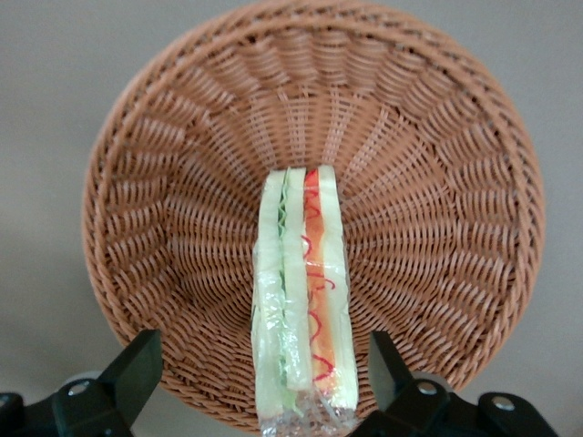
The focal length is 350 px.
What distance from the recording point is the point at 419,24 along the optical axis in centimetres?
19.1

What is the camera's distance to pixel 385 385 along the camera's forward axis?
0.120 m

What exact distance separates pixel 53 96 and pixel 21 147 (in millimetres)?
49

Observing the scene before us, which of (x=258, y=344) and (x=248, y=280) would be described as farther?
(x=248, y=280)

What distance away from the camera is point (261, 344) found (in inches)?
6.86

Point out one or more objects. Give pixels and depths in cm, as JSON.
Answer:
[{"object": "basket", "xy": [181, 181], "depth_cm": 26.5}, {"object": "single sandwich", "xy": [300, 299], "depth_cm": 18.4}]

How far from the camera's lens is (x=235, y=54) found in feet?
0.691

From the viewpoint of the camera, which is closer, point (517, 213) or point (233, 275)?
point (517, 213)

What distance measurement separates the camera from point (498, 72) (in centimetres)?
24.3

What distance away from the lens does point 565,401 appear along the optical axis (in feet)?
0.998

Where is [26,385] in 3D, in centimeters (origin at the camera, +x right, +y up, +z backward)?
(-25.3, -15.4, -33.4)

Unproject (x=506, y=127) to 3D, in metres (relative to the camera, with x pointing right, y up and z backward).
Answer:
(0.123, 0.056, -0.202)

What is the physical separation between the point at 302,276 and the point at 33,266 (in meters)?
0.254

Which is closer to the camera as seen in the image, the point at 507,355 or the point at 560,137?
the point at 560,137

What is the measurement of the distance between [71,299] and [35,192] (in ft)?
0.316

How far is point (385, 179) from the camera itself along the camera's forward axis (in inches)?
10.03

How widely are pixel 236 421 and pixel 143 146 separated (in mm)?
208

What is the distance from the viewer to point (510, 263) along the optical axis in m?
0.228
